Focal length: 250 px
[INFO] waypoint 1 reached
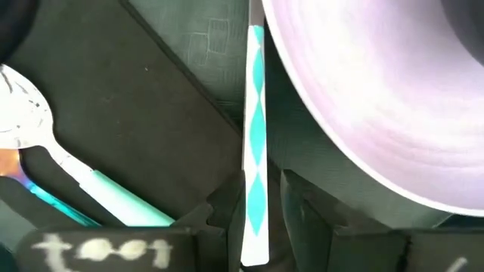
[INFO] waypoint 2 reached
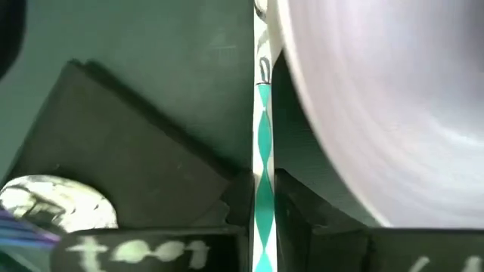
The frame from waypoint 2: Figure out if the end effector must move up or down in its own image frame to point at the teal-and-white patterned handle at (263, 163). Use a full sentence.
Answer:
In the wrist camera frame, the gripper points at the teal-and-white patterned handle at (263, 163) by going up.
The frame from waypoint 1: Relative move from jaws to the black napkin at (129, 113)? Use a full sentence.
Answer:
The move that takes the tool tip to the black napkin at (129, 113), in its own frame, is 0.071 m to the left, 0.024 m up and 0.029 m forward.
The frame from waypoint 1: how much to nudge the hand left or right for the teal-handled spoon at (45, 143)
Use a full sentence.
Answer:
Centering the tool tip on the teal-handled spoon at (45, 143) calls for a sideways translation of 0.114 m to the left.
